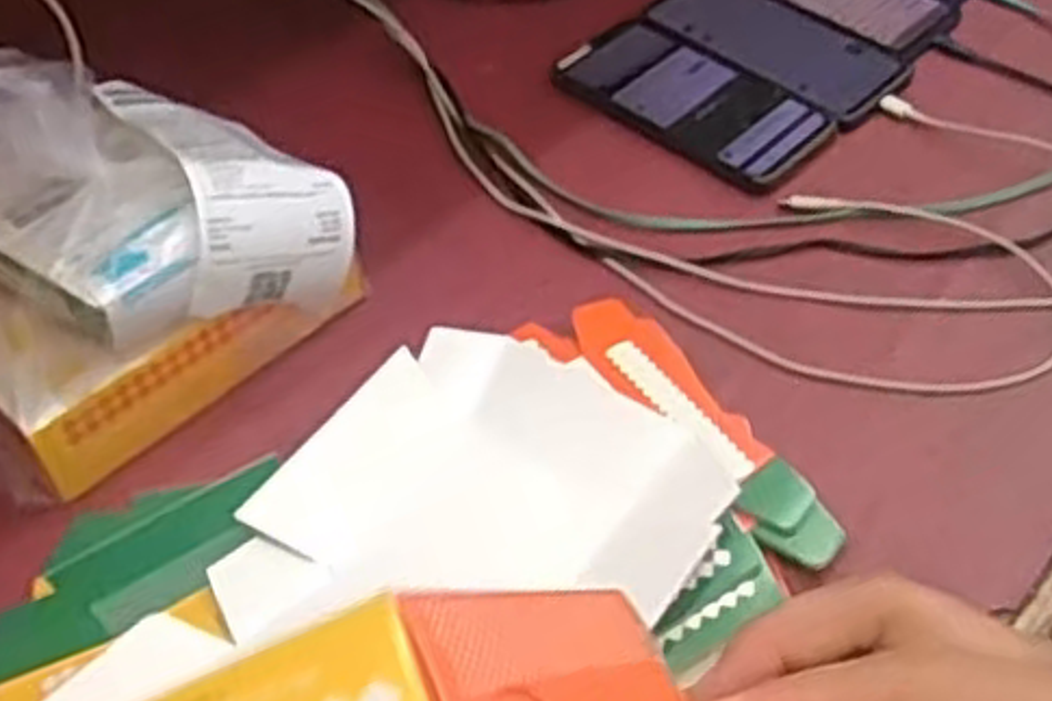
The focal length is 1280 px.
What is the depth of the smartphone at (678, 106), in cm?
78.1
